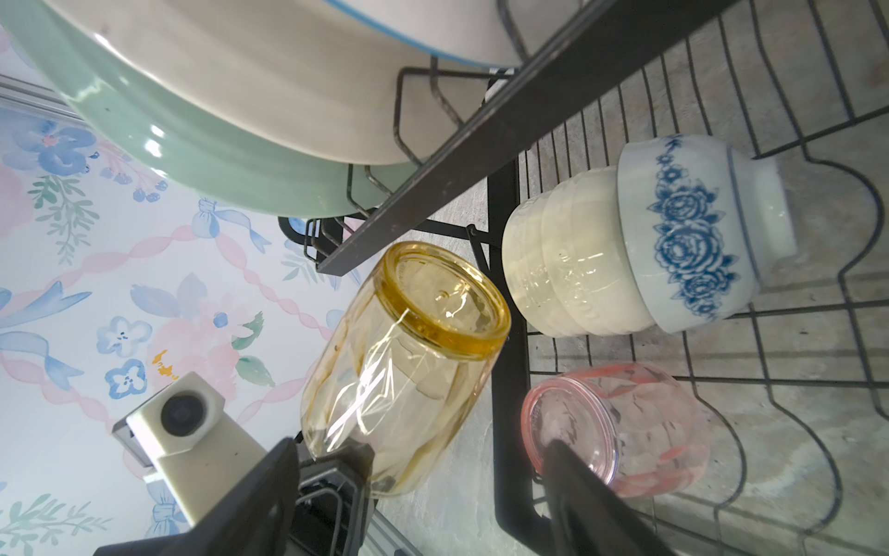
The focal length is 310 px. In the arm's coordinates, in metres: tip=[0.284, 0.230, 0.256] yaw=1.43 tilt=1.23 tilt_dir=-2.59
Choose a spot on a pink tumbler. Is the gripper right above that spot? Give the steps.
Pink tumbler: at (621, 429)
Going straight down, the gripper lands at: (728, 423)
Error right in the picture ~ -0.015 m
Error up in the picture ~ -0.001 m
Picture right, in the arm's axes = (cos(yaw), sin(yaw)) = (cos(1.43), sin(1.43)) = (0.140, 0.990)
Picture up, in the arm's axes = (-sin(yaw), cos(yaw)) = (-0.990, 0.140)
Move = error right * picture right + error up * picture up = -0.015 * (0.140, 0.990) + (-0.001) * (-0.990, 0.140) = (-0.001, -0.015) m
New position = tip + move = (0.284, 0.230) + (-0.001, -0.015) = (0.283, 0.215) m
Length of the move = sqrt((-0.001)**2 + (-0.015)**2) = 0.015 m
Lined up (within 0.02 m)? 0.015 < 0.02, so yes
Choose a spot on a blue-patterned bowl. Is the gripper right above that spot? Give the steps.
Blue-patterned bowl: at (692, 235)
Going straight down, the gripper lands at: (728, 423)
Error right in the picture ~ 0.041 m (measured in the arm's xy plane; from this camera angle, the point appears left of the landing spot)
Error up in the picture ~ 0.084 m
Picture right, in the arm's axes = (cos(yaw), sin(yaw)) = (cos(1.43), sin(1.43)) = (0.140, 0.990)
Picture up, in the arm's axes = (-sin(yaw), cos(yaw)) = (-0.990, 0.140)
Move = error right * picture right + error up * picture up = 0.041 * (0.140, 0.990) + 0.084 * (-0.990, 0.140) = (-0.077, 0.052) m
New position = tip + move = (0.284, 0.230) + (-0.077, 0.052) = (0.207, 0.282) m
Length of the move = sqrt((-0.077)**2 + 0.052**2) = 0.093 m
Lined up (within 0.02 m)? 0.093 >= 0.02, so no
